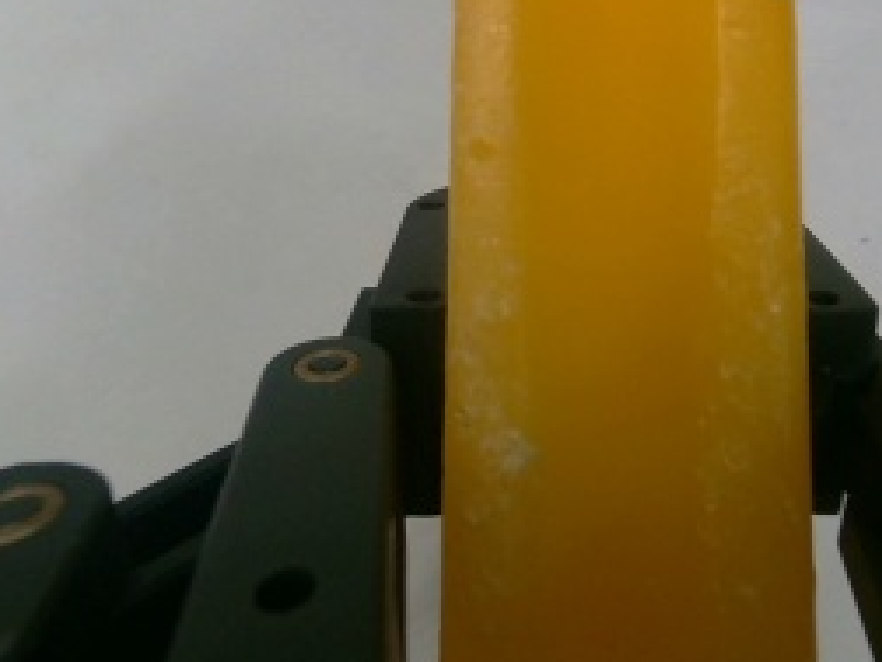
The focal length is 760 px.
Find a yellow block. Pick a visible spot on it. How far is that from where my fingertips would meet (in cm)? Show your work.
Where the fingertips would meet: pixel (576, 233), depth ≈ 10.8 cm
Yellow block: pixel (628, 425), depth ≈ 7.0 cm
Forward = object depth − fingertip depth = 7.0 − 10.8 = -3.8 cm
Right of the fingertips ≈ 0.3 cm
Down from the fingertips ≈ 1.9 cm
Total distance = √(forward² + right² + down²) = √((-3.8)² + 0.3² + 1.9²) = 4.3 cm
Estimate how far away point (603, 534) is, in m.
0.07
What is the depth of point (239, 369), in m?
0.17
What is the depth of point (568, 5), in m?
0.07
